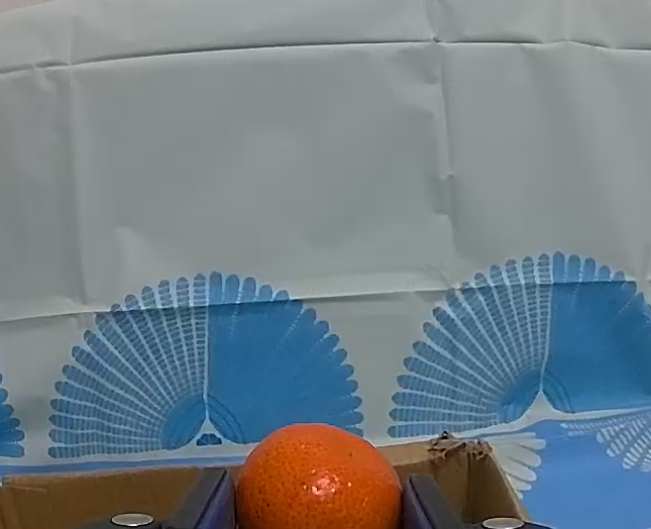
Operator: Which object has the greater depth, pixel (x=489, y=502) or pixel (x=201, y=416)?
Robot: Farther: pixel (x=201, y=416)
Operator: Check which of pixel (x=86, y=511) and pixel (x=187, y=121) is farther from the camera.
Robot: It would be pixel (x=187, y=121).
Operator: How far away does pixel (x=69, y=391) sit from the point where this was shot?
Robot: That's 24.3in.
